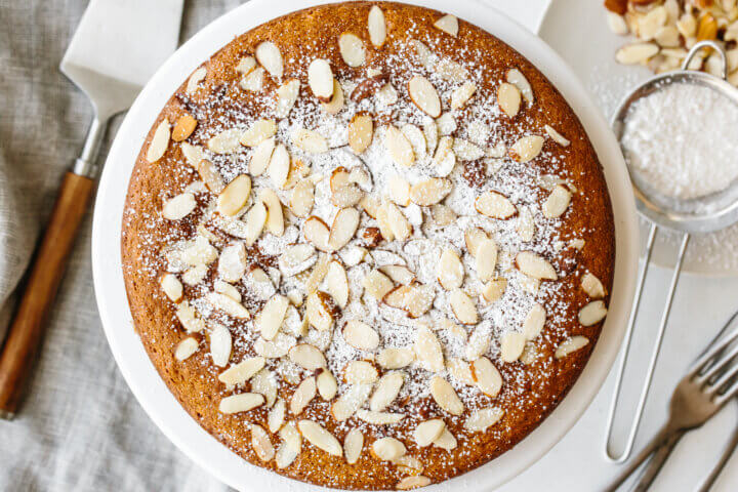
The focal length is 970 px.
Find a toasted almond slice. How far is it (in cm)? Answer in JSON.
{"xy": [242, 371], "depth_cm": 44.1}
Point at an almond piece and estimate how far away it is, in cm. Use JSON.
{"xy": [429, 192], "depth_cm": 43.6}
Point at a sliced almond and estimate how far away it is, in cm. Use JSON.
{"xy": [241, 403], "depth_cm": 44.1}
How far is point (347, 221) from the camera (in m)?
0.437
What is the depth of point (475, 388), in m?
0.443
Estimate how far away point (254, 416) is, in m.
0.443
